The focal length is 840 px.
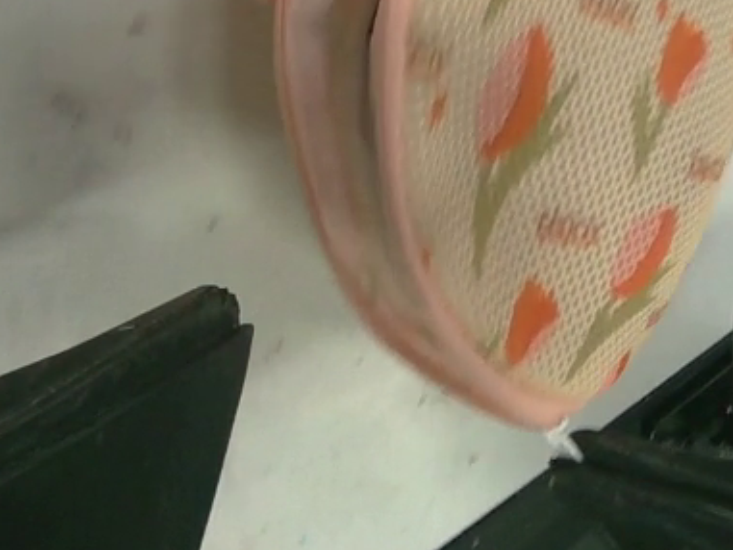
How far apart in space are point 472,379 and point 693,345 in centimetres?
28.0

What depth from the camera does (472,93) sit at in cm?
15.9

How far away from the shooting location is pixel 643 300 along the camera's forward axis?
0.220m

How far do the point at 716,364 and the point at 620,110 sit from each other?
1.007 ft

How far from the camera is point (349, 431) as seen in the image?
272 mm

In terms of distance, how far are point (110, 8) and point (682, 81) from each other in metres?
0.133

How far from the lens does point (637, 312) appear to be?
0.221 metres

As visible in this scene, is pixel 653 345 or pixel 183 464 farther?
pixel 653 345

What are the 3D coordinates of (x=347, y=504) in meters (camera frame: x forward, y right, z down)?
(0.287, -0.005, 0.076)

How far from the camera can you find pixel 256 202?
211mm

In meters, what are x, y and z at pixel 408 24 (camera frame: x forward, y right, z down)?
(0.143, 0.008, -0.044)

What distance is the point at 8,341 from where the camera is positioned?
0.188 meters

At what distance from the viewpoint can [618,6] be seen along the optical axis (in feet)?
0.580

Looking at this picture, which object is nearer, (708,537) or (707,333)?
(708,537)

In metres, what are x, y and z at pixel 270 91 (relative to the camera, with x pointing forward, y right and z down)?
(0.199, -0.022, -0.043)

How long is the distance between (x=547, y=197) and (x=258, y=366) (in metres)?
0.095

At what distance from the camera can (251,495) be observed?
0.256 meters

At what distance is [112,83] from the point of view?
0.579 feet

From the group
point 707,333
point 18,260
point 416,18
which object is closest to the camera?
point 416,18

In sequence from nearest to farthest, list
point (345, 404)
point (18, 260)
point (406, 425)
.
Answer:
1. point (18, 260)
2. point (345, 404)
3. point (406, 425)

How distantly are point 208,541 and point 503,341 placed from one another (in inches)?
4.57

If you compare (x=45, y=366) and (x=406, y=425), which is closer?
(x=45, y=366)

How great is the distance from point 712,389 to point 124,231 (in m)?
0.360
